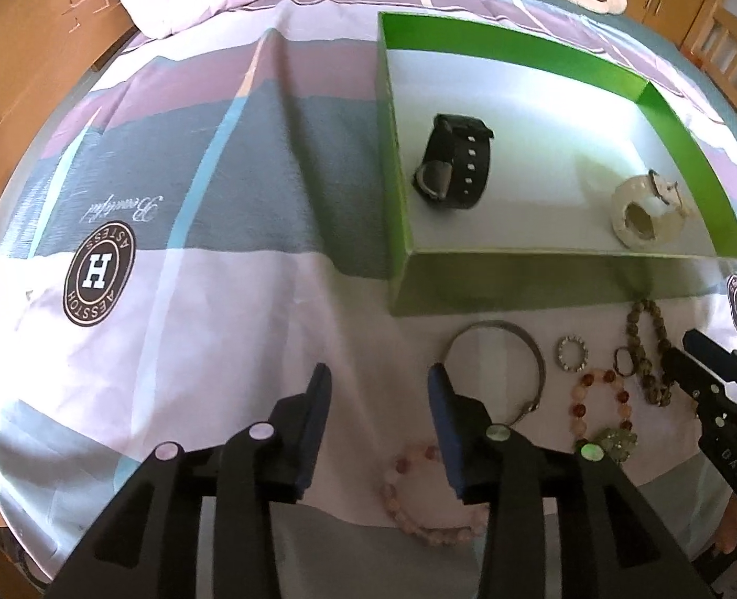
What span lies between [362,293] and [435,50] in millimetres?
198

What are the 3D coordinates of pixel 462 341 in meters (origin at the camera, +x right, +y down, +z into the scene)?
(0.048, 0.022, 0.159)

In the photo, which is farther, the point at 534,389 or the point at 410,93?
the point at 410,93

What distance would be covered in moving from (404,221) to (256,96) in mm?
210

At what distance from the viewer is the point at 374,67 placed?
0.24m

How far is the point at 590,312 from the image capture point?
0.16 m

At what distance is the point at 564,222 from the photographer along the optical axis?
0.605 feet

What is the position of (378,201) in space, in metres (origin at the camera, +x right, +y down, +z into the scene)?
(0.006, -0.058, 0.186)

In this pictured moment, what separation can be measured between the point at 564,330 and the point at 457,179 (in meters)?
0.11

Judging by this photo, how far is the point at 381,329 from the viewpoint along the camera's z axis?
160mm

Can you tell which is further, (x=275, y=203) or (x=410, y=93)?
(x=410, y=93)

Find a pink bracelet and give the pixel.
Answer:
[431, 502]

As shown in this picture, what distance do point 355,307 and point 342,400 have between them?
47 millimetres

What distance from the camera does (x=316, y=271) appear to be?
0.16 meters

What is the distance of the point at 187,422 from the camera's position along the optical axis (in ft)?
0.47

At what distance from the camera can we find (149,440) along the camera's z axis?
0.14 meters

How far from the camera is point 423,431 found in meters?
0.14

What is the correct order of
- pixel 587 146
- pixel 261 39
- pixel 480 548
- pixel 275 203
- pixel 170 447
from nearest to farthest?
1. pixel 170 447
2. pixel 480 548
3. pixel 275 203
4. pixel 587 146
5. pixel 261 39
